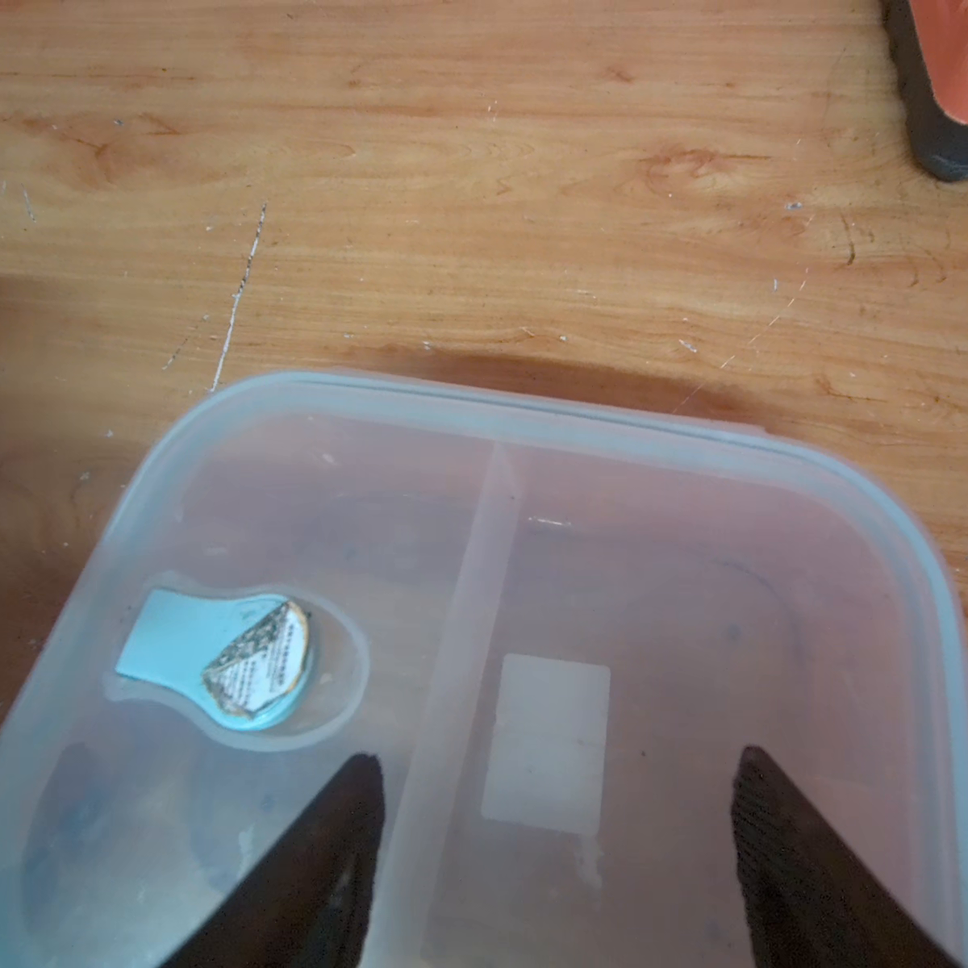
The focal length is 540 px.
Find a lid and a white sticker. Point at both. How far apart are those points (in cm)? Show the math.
Lid: at (529, 596), depth: about 18.7 cm
White sticker: at (551, 707), depth: about 17.3 cm
Offset across the image: about 3.1 cm
Depth offset = 18.7 - 17.3 = 1.4 cm
Total distance = sqrt(offset across the image^2 + depth offset^2) = sqrt(3.1^2 + 1.4^2) = 3.4 cm
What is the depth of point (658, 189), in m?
0.255
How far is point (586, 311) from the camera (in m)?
0.232
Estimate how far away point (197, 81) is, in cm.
32.2
